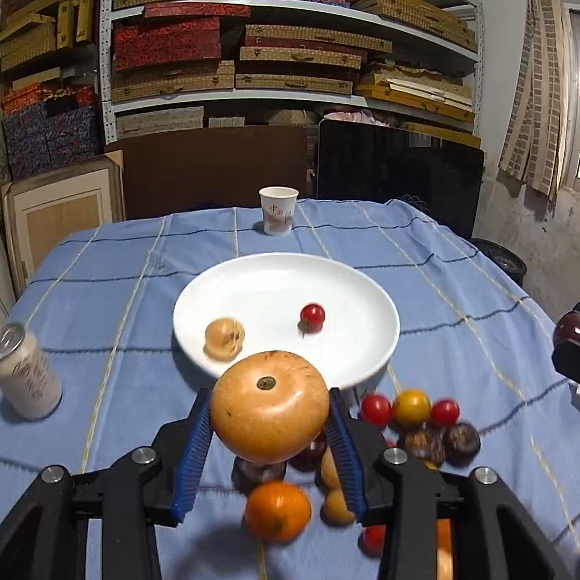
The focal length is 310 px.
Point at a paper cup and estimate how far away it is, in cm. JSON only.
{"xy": [278, 210], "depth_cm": 54.7}
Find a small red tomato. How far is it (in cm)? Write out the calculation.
Pixel: (312, 316)
Edge pixels: (308, 334), (315, 303)
Size in the image = √((315 - 308)² + (334 - 303)²) = 32 px
Real size ≈ 3.7 cm
Distance from the camera = focal length · real size / size in the image = 310 · 3.7 / 32 = 35.8 cm
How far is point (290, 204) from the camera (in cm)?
54.5
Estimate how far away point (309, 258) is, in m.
0.45
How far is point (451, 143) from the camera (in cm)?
121.4
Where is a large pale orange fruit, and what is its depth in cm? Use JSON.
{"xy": [269, 405], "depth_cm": 9.9}
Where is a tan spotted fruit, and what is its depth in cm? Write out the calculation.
Pixel: (223, 337)
Edge pixels: (204, 337), (243, 342)
Size in the image = √((243 - 204)² + (342 - 337)²) = 39 px
Real size ≈ 4.0 cm
Distance from the camera = focal length · real size / size in the image = 310 · 4.0 / 39 = 31.8 cm
